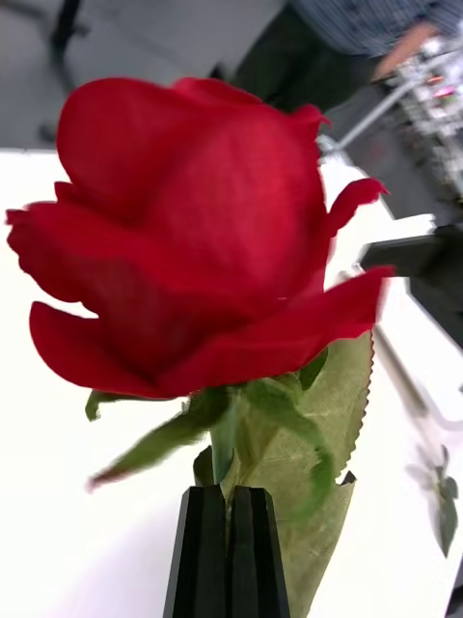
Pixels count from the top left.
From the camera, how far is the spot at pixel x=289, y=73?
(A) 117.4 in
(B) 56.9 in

B

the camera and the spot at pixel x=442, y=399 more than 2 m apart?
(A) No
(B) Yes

A

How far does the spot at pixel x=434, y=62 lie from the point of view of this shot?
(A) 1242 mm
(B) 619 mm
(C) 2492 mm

C

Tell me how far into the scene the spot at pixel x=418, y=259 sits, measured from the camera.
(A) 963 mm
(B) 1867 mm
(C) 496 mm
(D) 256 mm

D

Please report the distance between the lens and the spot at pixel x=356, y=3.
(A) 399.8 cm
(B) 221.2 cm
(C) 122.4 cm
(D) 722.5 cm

C

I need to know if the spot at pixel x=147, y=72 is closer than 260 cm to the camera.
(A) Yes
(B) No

A

